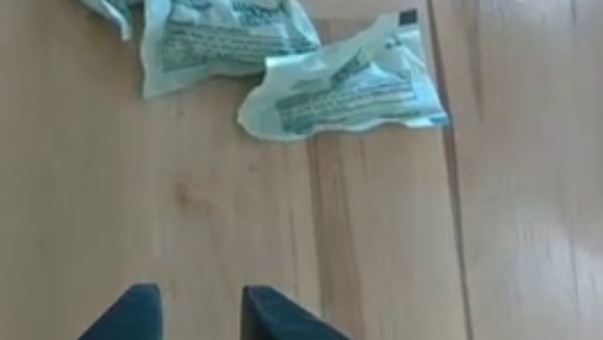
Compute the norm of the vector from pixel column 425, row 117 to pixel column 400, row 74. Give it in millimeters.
about 13 mm
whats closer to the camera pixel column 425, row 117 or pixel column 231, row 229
pixel column 231, row 229
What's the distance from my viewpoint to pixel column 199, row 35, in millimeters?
about 174 mm
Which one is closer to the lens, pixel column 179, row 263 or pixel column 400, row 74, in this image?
pixel column 179, row 263
